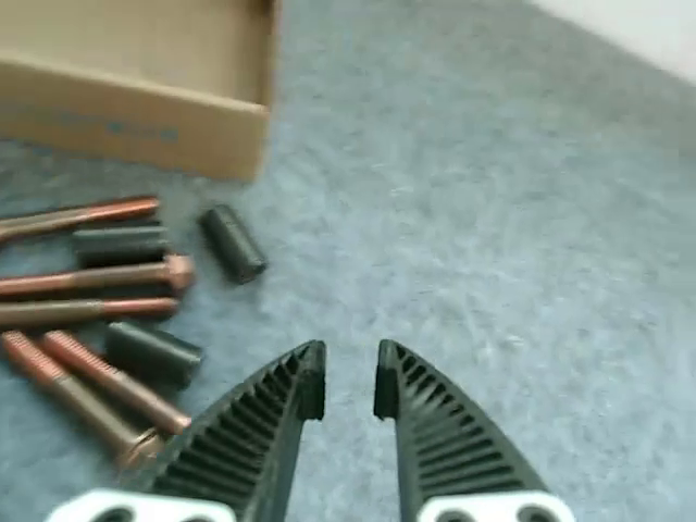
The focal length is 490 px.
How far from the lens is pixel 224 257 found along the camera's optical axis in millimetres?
225

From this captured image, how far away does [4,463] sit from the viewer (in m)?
0.171

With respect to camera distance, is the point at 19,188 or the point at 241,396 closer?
the point at 241,396

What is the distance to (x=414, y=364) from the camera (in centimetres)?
11.8

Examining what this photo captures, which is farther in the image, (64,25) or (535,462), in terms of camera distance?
(64,25)

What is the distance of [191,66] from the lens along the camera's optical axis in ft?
0.895

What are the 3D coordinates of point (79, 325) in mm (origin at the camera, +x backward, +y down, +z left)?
(-198, 26, 113)

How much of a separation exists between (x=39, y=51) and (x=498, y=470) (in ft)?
0.934

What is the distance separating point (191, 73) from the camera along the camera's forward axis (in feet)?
0.889

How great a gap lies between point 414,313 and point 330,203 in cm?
7.3

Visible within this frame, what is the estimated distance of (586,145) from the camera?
351mm

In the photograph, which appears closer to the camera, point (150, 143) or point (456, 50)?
point (150, 143)

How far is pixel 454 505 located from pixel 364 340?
0.525ft

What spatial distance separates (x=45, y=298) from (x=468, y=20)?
33.8 centimetres

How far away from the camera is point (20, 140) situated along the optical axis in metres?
0.225

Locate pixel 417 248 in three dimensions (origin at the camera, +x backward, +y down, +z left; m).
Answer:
(-0.267, -0.007, -0.031)

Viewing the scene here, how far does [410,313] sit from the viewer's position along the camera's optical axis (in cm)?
24.8
